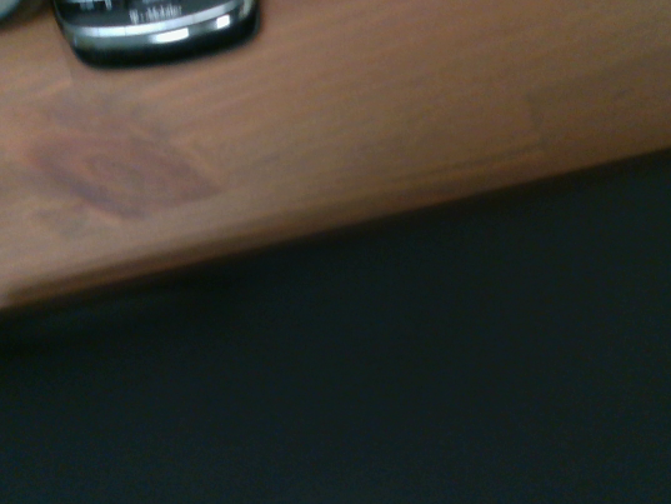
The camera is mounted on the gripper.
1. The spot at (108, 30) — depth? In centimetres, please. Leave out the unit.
23
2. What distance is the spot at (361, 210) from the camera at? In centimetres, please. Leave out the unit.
25
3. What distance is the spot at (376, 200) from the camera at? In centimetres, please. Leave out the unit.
25
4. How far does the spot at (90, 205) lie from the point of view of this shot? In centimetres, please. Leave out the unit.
25
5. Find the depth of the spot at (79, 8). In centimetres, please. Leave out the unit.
23
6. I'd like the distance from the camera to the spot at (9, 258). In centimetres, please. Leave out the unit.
26
